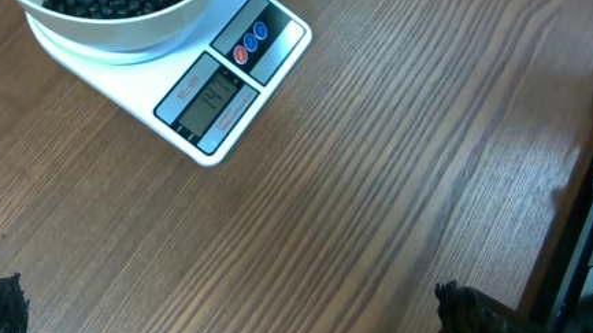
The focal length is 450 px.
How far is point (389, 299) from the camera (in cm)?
32.8
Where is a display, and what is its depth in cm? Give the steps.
Position in the image: (221, 89)
Endpoints: (189, 129), (228, 79)
Size in the image = √((228 − 189)² + (129 − 79)²) = 63 px
Real size ≈ 5.0 cm
Distance from the camera = focal length × real size ÷ size in the image = 450 × 5.0 ÷ 63 = 35.7 cm
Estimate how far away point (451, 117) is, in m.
0.382
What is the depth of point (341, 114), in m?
0.370
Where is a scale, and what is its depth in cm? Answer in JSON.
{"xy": [193, 85], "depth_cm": 33.9}
